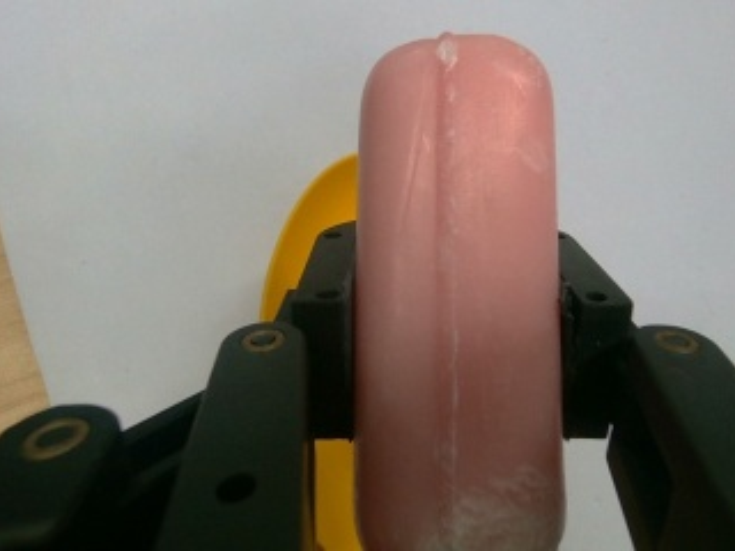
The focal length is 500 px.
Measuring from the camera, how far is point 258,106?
0.204 m

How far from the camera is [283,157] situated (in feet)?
0.658

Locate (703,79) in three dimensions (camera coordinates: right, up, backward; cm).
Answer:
(15.4, 9.0, -21.5)

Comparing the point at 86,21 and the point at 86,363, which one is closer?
the point at 86,363

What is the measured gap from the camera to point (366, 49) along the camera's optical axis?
21.0 centimetres

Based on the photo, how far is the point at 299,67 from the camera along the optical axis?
20.7 cm

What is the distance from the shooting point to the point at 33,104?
198 millimetres

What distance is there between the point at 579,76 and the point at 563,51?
0.014 m

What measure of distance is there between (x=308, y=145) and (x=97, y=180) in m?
0.079

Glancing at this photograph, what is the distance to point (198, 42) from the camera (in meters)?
0.207

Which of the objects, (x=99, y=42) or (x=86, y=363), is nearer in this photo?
(x=86, y=363)

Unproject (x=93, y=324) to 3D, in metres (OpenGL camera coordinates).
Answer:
(-0.097, -0.018, -0.185)

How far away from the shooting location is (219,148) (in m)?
0.200

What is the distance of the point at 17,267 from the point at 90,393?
5.3 centimetres

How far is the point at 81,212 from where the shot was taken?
0.192 meters

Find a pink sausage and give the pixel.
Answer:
[455, 285]

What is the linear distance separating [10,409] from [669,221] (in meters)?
0.273
